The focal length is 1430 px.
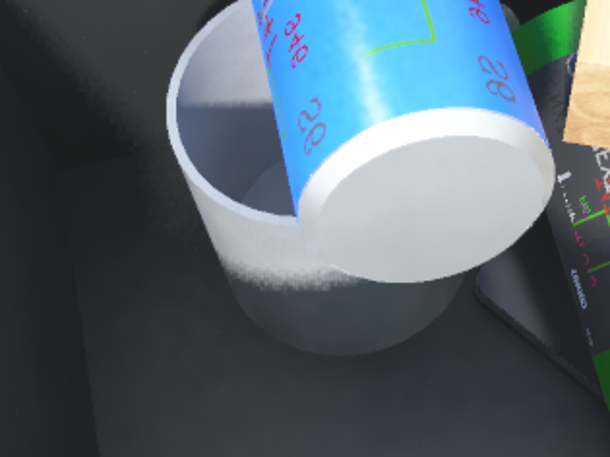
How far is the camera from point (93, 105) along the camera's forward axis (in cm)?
51.8

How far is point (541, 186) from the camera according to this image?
355 mm

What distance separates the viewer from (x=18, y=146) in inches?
19.12

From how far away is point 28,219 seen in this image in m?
0.472

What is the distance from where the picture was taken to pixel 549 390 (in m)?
0.478

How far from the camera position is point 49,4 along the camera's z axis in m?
0.468
